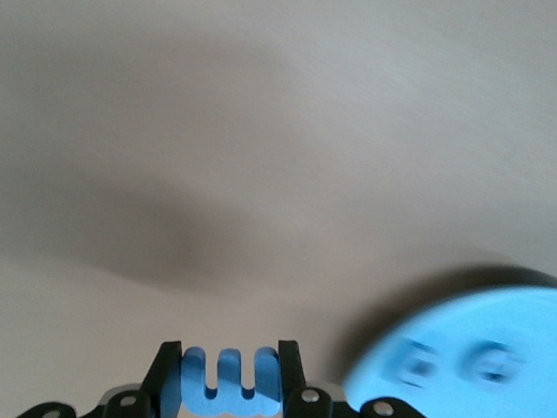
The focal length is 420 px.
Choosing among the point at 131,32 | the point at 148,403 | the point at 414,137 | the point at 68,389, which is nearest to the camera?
the point at 148,403

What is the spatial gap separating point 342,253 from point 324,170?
1.91 inches

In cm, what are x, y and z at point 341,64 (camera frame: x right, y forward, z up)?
(3.0, 20.1, 6.9)

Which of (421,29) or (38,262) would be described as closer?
(421,29)

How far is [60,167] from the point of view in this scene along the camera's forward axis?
8.18 inches

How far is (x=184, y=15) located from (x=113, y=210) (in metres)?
0.105

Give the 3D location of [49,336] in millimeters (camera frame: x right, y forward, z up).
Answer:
(-138, 240, -76)

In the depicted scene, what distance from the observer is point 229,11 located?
0.624 feet

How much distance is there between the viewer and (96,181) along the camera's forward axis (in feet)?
0.694

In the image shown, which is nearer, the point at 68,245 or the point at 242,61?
the point at 242,61

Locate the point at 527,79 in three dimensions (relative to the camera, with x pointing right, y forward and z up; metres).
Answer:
(0.122, 0.209, 0.063)

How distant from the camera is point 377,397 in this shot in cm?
25.5

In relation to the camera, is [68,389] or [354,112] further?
[68,389]

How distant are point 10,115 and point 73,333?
0.424ft

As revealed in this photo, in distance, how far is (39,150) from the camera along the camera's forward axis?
20.4 centimetres

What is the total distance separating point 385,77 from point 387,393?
0.606 ft

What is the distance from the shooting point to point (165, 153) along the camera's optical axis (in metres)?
0.209

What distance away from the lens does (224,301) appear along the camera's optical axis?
23.9cm

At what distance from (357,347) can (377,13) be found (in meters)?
0.185

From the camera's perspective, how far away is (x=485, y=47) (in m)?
0.203

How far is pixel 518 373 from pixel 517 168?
0.129 metres

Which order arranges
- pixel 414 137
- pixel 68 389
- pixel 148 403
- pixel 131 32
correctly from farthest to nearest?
pixel 68 389 → pixel 414 137 → pixel 131 32 → pixel 148 403

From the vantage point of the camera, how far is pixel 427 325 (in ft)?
0.780
